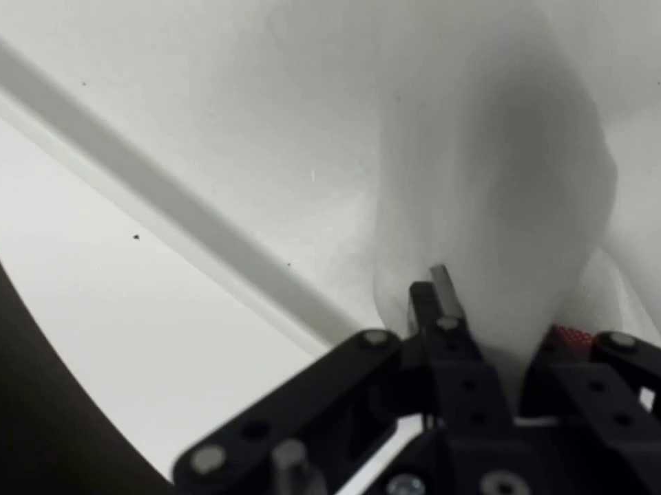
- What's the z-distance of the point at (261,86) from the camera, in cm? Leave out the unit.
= 23.4
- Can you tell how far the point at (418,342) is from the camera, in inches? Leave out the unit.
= 5.1
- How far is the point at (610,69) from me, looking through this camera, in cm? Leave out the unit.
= 21.1
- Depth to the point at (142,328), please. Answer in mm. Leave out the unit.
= 301
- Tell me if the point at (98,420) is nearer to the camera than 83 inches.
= yes
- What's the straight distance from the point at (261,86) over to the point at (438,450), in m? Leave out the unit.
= 0.190
